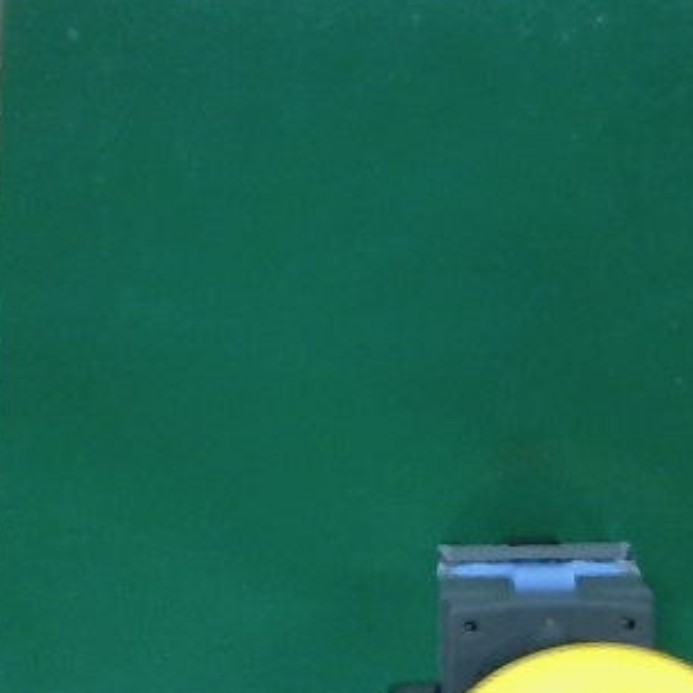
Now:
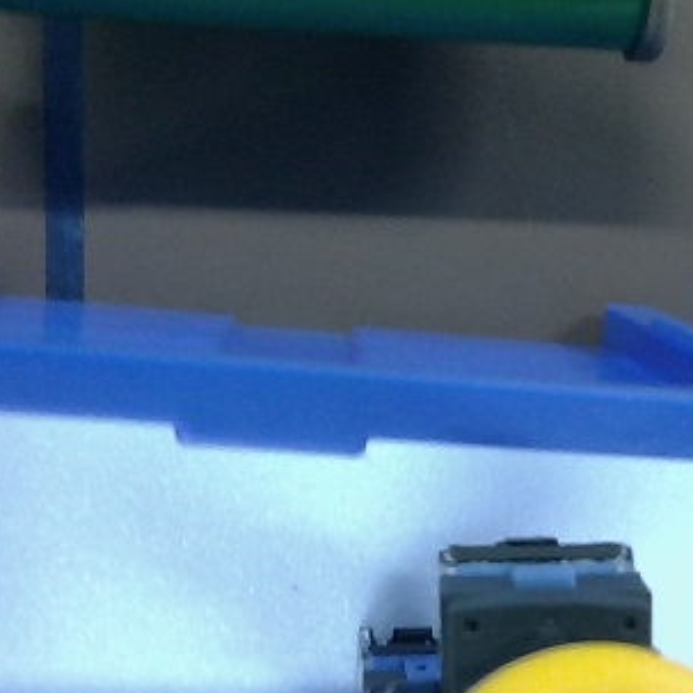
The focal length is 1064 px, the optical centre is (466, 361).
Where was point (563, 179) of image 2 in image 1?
out of view
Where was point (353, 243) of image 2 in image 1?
out of view
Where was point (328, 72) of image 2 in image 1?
out of view
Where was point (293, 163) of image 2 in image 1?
out of view
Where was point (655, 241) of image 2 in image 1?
out of view
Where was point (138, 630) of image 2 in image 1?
out of view
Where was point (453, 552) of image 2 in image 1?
moved
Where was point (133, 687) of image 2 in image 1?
out of view
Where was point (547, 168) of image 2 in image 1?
out of view
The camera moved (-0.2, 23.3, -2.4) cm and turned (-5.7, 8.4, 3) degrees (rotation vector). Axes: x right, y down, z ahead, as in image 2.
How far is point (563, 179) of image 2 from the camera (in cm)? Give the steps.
In image 1: out of view, so can't triangulate
Depth by eye ≈ 30.3 cm
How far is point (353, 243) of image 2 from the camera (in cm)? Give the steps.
In image 1: out of view, so can't triangulate
Depth by eye ≈ 29.8 cm
